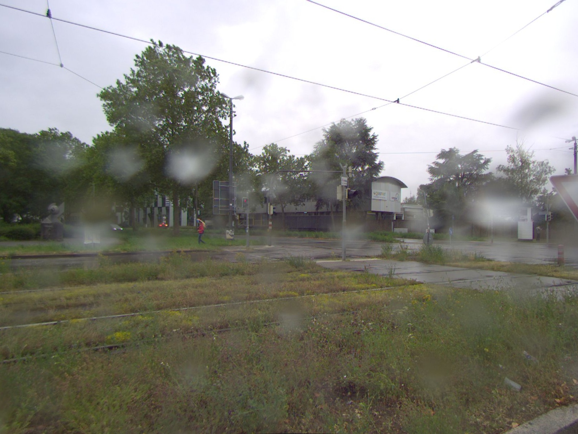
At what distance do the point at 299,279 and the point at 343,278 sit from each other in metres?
1.23

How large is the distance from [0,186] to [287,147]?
128 ft

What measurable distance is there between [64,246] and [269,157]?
48.4 metres

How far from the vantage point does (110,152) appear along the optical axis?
33.0m

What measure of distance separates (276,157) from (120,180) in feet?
96.5

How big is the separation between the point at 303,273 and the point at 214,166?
26321 mm

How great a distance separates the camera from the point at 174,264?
1030 centimetres

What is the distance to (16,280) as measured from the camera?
8.12 meters

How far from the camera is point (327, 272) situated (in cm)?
996

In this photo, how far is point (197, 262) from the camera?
10.4m

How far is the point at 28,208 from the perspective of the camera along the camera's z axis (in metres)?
48.3

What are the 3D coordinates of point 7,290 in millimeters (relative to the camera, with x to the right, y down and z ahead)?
(-5568, 1396, 7229)

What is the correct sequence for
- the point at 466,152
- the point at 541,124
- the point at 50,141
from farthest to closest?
the point at 466,152, the point at 50,141, the point at 541,124

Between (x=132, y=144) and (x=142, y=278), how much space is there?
31597 mm

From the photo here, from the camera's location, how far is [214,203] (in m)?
29.1

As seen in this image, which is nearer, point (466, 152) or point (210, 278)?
point (210, 278)

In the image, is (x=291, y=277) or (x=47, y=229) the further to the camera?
(x=47, y=229)

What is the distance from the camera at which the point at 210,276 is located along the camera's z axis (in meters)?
9.18

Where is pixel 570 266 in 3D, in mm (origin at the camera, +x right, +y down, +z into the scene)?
(9417, 1591, 11584)

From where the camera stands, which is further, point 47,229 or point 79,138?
point 79,138

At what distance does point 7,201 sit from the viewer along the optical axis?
137ft

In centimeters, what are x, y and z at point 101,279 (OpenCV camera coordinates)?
(-455, 146, 879)

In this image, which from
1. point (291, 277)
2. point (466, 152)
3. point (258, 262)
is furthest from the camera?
point (466, 152)
